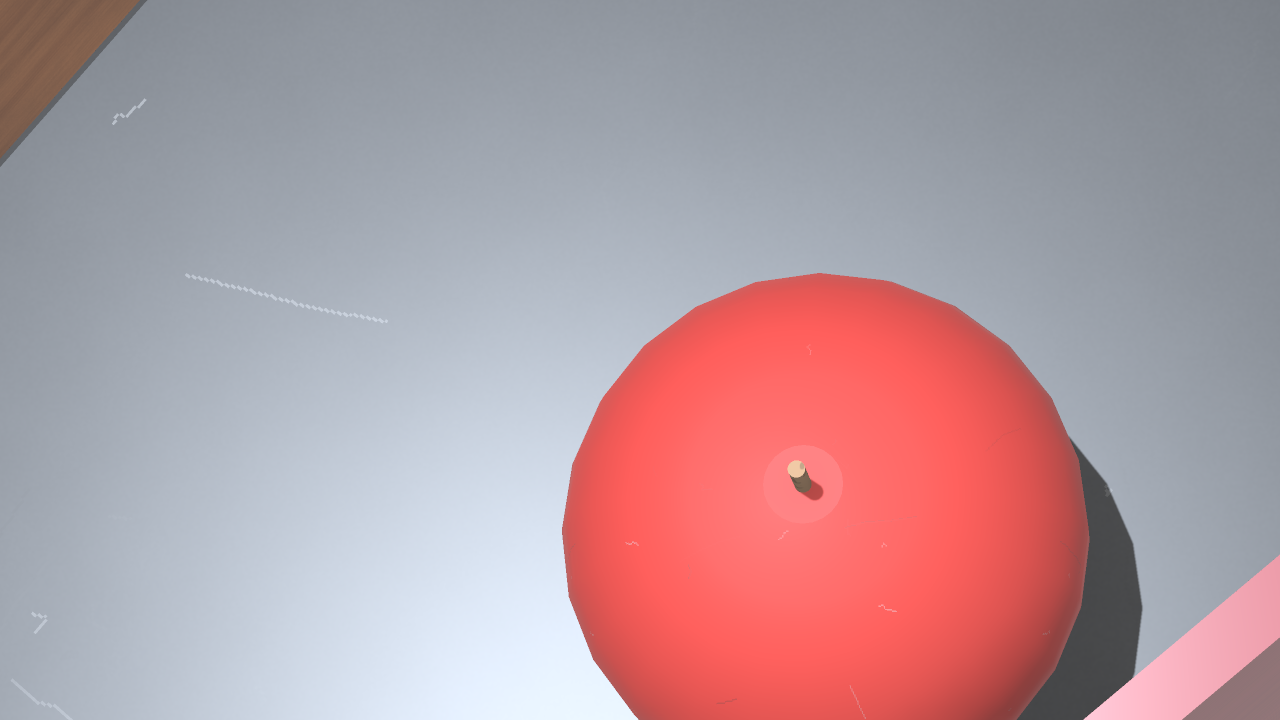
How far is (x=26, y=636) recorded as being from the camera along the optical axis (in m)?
0.625

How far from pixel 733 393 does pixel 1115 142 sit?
0.108 meters

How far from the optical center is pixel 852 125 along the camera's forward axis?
2.059 ft

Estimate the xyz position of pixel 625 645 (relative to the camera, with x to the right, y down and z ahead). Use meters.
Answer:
(-0.002, 0.042, 0.553)

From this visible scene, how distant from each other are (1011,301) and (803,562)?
0.097m

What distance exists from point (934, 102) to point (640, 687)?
127 millimetres

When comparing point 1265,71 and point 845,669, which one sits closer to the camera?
point 845,669

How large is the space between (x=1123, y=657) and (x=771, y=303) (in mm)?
91

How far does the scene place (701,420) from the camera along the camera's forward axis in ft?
1.788

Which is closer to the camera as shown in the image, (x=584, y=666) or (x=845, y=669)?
(x=845, y=669)

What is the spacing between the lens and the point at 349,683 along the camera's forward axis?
616 millimetres

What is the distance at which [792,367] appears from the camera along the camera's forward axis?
54.5 centimetres

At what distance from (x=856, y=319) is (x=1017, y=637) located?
2.07 inches

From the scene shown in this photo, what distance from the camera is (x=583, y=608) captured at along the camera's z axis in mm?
562

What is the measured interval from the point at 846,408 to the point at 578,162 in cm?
10.8

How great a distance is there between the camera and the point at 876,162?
0.626 metres

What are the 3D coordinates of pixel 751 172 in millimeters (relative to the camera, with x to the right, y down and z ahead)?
(19, -32, 628)

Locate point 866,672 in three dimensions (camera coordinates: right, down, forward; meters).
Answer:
(0.033, 0.045, 0.538)

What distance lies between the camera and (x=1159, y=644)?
0.599m

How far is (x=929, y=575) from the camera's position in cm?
53.7
